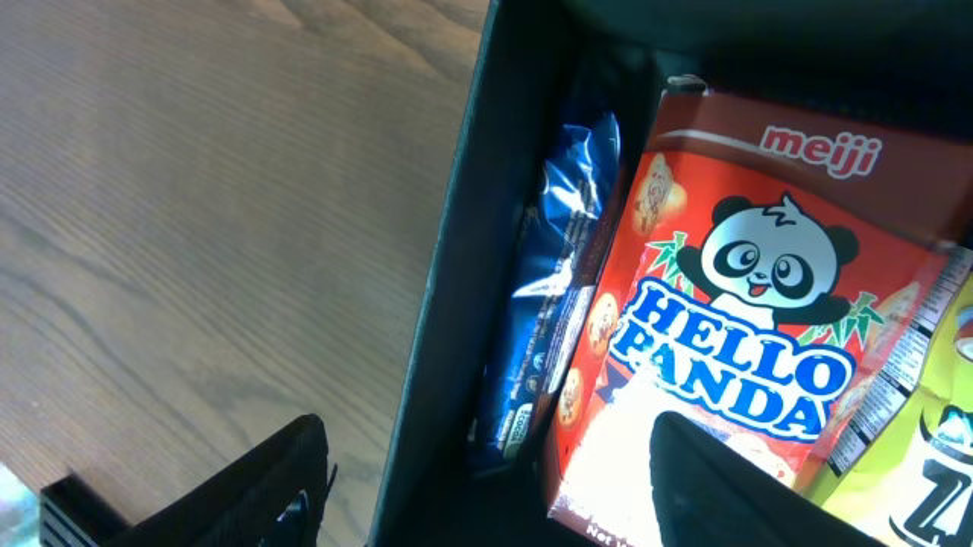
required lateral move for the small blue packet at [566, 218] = right
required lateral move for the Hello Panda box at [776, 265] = right
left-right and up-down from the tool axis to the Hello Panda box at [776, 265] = 7.2 cm right / 2.2 cm up
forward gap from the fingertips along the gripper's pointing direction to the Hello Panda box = 3.9 cm
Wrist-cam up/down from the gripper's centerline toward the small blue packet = up
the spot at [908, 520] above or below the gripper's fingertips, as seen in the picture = below
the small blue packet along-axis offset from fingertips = 7.9 cm
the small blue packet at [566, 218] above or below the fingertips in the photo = above
